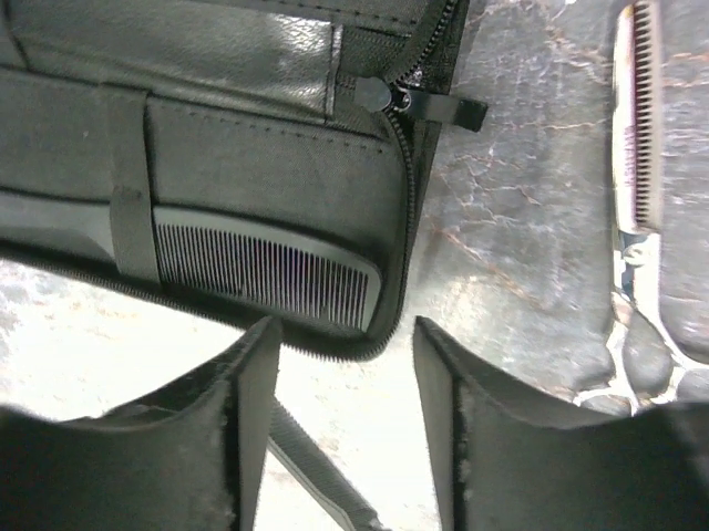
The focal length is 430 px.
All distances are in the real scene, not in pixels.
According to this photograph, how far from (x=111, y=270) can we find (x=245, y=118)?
100 millimetres

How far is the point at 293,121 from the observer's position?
0.139 meters

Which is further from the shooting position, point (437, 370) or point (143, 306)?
point (143, 306)

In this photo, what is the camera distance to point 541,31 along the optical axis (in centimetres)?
11.7

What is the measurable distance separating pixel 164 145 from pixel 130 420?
115 mm

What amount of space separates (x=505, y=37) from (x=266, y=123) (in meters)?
0.076

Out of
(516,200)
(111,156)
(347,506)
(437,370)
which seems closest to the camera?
(437,370)

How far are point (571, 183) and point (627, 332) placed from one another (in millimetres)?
60

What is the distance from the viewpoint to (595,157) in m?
0.129

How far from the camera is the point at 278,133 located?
0.461 ft

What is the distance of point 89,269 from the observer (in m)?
0.194

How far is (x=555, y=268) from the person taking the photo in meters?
0.149

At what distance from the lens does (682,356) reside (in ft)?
0.480

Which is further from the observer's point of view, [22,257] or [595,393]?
[22,257]

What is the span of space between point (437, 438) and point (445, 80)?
0.099m

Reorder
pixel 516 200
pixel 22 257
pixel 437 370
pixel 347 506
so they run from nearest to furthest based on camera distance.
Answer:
pixel 437 370
pixel 516 200
pixel 22 257
pixel 347 506

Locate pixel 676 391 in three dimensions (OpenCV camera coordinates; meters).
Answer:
(0.116, 0.045, 0.154)

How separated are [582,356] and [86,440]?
6.54 inches

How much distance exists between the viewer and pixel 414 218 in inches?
5.71

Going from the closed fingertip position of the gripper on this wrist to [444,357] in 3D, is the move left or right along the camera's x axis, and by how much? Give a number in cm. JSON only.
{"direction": "right", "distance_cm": 2.4}

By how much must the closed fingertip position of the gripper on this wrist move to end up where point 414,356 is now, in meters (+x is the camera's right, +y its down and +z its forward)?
(0.024, 0.011, 0.005)

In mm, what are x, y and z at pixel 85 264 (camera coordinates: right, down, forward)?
(-121, -1, 194)

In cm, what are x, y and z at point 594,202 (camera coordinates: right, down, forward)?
(7.6, -2.0, 13.5)

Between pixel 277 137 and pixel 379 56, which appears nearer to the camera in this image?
pixel 379 56

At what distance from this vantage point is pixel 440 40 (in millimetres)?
111

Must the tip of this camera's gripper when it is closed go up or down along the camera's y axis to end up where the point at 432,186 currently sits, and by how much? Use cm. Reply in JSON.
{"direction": "up", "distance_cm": 4.8}

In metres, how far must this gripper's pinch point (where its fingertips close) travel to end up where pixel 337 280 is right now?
0.018
